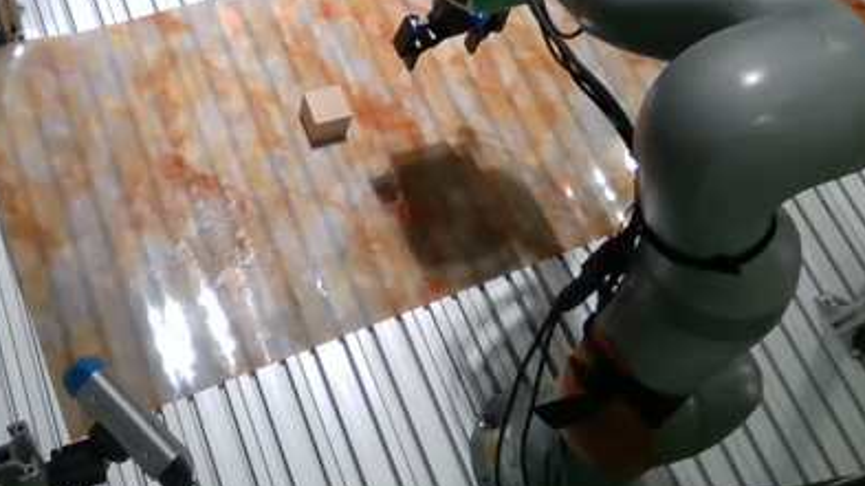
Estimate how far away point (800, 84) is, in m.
0.69
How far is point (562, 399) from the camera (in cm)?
97.5
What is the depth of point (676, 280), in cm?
83.9
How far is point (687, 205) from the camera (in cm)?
74.2
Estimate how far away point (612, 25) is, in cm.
85.0
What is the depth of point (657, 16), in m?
0.83
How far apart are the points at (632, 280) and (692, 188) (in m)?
0.20
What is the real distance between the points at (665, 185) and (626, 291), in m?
0.20
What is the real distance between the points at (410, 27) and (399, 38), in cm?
3.8
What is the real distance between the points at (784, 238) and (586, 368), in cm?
23.1
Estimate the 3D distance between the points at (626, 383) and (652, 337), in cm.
5.6
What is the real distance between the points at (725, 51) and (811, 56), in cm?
5.6
